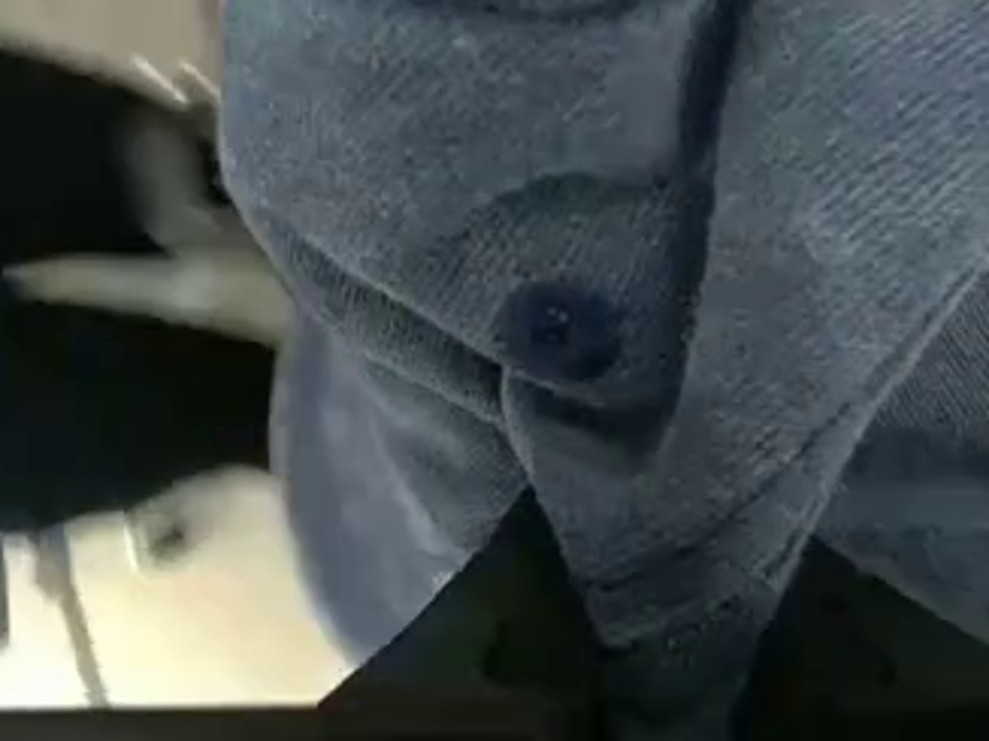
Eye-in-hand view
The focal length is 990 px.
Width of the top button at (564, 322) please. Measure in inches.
0.4 in
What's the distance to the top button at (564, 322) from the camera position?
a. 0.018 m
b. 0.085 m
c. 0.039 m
b
